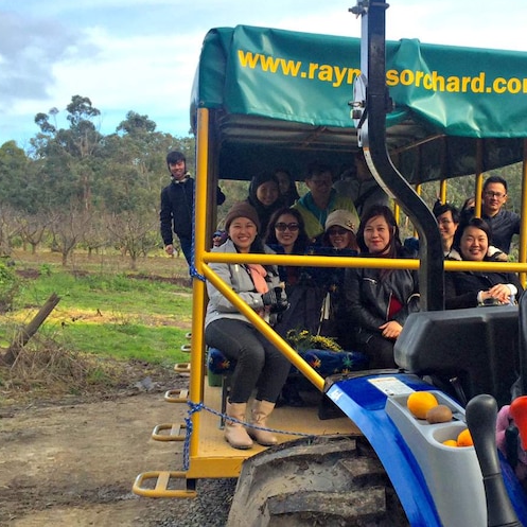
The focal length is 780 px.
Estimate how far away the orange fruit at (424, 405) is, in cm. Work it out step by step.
Edges: (406, 404), (438, 404)
Physical span ≈ 6.9 cm
Span in pixels = 438 − 406 = 32 px
Depth = focal length × physical span ÷ span in pixels = 780 × 6.9 ÷ 32 = 168.2 cm
